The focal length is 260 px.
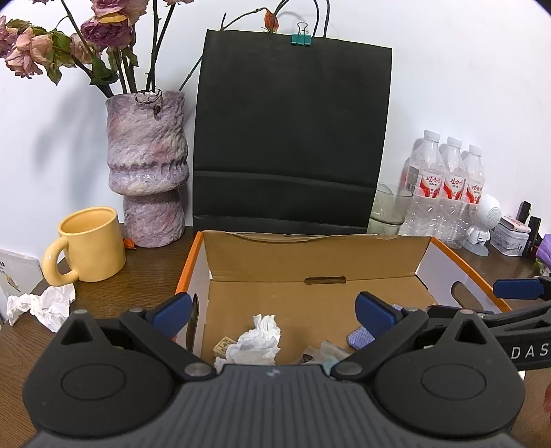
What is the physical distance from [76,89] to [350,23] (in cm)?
54.7

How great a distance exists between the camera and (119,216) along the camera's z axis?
0.465 m

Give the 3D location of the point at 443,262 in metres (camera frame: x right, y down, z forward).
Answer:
(0.236, 0.043, 0.303)

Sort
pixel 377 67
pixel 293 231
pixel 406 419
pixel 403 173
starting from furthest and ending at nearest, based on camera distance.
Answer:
pixel 403 173 > pixel 293 231 > pixel 377 67 > pixel 406 419

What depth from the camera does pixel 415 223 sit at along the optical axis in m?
0.438

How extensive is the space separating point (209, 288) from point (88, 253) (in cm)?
16.9

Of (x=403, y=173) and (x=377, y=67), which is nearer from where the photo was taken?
(x=377, y=67)

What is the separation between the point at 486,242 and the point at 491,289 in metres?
0.427

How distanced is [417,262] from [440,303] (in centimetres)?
7.7

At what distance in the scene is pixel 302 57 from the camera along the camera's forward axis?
0.904 ft

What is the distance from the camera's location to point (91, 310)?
0.240 meters

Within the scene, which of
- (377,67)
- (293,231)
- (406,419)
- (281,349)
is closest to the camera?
(406,419)

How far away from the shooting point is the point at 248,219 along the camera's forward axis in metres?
0.361

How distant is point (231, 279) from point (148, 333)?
250 millimetres

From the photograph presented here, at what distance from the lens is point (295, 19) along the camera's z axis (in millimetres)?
324

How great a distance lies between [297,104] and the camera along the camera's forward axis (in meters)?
0.299

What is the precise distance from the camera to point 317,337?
0.823 feet

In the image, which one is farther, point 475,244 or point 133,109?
point 475,244

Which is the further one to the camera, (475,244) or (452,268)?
(475,244)

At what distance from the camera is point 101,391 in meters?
0.042

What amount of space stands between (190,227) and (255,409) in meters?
0.444

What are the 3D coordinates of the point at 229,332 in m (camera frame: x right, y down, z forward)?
(-0.047, 0.105, 0.249)

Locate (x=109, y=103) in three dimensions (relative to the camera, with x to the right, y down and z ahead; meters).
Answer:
(-0.231, -0.179, 0.272)
